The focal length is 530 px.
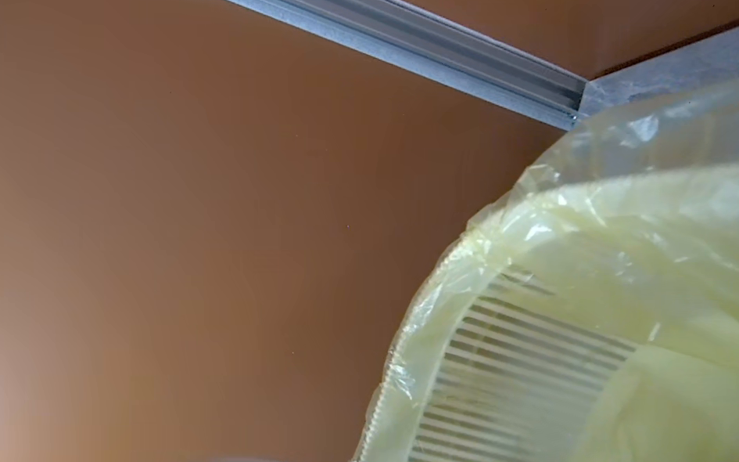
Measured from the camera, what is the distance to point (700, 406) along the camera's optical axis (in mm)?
284

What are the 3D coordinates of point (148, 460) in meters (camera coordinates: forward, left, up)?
(0.520, 0.243, -0.236)

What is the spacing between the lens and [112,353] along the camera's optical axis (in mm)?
510

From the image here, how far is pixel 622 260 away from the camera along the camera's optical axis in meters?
0.193

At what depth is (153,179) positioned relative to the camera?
1.762ft

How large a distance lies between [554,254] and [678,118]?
57 millimetres

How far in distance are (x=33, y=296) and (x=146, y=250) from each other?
0.126 m

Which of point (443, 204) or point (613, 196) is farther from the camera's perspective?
point (443, 204)

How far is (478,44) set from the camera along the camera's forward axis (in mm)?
666

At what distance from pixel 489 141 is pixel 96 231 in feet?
1.539

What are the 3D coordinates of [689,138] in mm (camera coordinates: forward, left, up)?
(155, -74, 19)

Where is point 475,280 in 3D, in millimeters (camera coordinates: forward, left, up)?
(232, -40, -20)

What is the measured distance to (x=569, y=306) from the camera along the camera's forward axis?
9.19 inches

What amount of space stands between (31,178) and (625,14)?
0.590 meters

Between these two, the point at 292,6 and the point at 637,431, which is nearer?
the point at 637,431

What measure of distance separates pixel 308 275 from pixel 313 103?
0.178 meters

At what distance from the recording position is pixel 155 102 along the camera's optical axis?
542 mm

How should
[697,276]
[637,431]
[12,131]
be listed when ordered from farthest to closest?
[12,131], [637,431], [697,276]

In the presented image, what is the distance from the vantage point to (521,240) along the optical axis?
20.4 cm

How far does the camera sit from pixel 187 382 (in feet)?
1.779

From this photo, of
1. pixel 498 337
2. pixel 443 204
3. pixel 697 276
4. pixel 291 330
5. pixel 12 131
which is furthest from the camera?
pixel 443 204

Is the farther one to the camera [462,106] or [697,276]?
[462,106]

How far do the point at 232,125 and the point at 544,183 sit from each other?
0.446m
